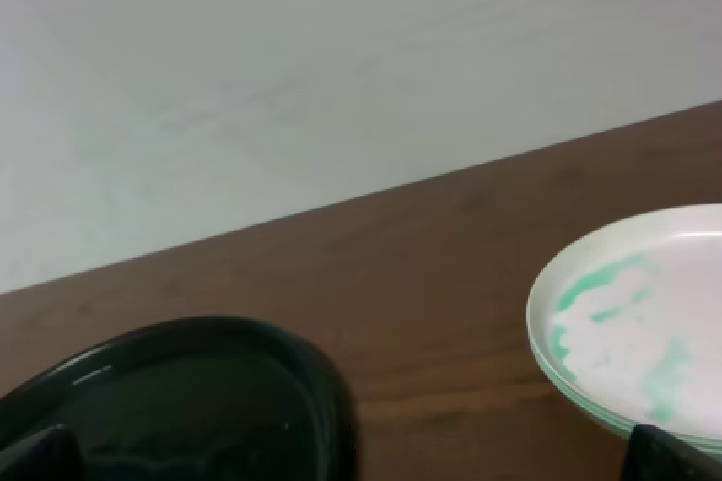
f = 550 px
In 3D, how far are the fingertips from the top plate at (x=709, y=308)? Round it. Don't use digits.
twenty-nine centimetres
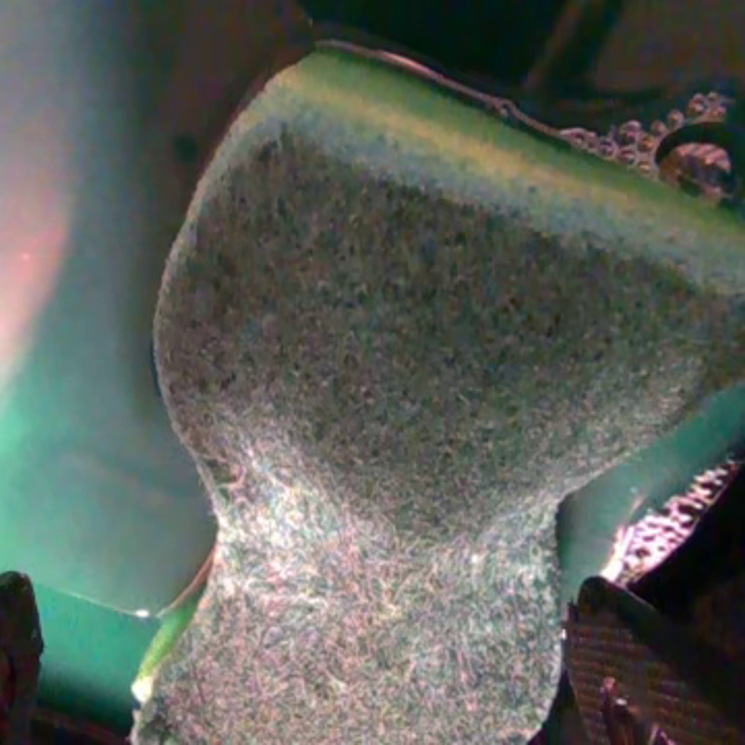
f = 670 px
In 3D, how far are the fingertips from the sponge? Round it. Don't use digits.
five centimetres
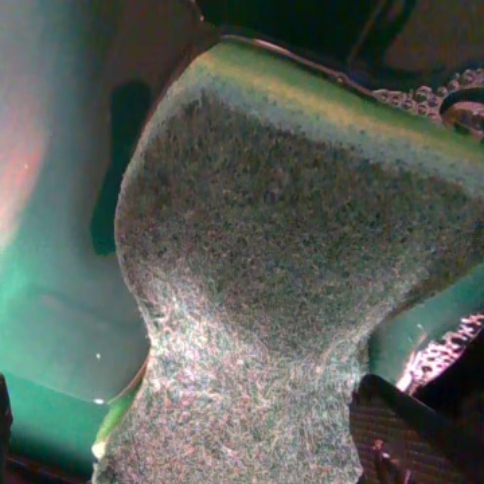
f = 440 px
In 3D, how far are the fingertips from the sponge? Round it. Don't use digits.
five centimetres
